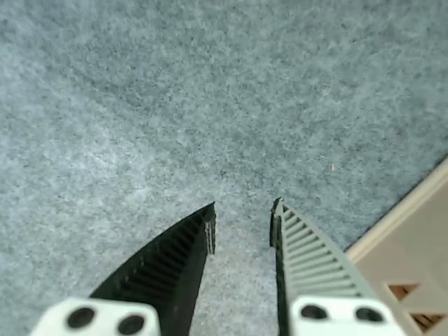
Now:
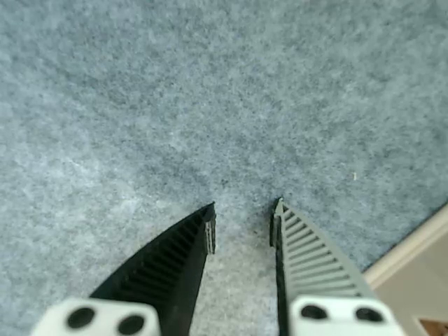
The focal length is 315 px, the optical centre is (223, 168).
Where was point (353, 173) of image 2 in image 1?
[331, 164]
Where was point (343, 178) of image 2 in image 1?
[323, 169]
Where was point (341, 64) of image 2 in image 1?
[318, 73]
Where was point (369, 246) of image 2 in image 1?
[348, 229]
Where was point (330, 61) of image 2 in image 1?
[308, 71]
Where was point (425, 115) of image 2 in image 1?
[388, 115]
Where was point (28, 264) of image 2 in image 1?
[49, 249]
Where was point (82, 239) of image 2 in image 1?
[99, 225]
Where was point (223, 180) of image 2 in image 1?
[222, 171]
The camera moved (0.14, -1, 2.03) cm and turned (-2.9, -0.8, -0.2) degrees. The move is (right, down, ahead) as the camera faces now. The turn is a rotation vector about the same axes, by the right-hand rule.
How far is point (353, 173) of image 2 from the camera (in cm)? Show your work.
Match in image 1: (331, 164)
Lens distortion: small
Corrected for the turn = (331, 164) rotated by (2.9, 0.8, 0.2) degrees = (336, 148)
Shift in y = 148 − 173 = -25 px
Pixels from centre = 148 − 168 = -20 px
Depth = (focal length × move down − pixels from centre × move ahead) / shift = (315 × (-1) − (-20) × 2.03) / (-25) = (-315 − (-40.6)) / (-25) = -274.4 / (-25) = 11.0 cm
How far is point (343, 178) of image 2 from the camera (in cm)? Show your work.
Match in image 1: (323, 169)
Lens distortion: small
Corrected for the turn = (323, 169) rotated by (2.9, 0.8, 0.2) degrees = (328, 153)
Shift in y = 153 − 178 = -25 px
Pixels from centre = 153 − 168 = -15 px
Depth = (focal length × move down − pixels from centre × move ahead) / shift = (315 × (-1) − (-15) × 2.03) / (-25) = (-315 − (-30.45)) / (-25) = -284.55 / (-25) = 11.4 cm
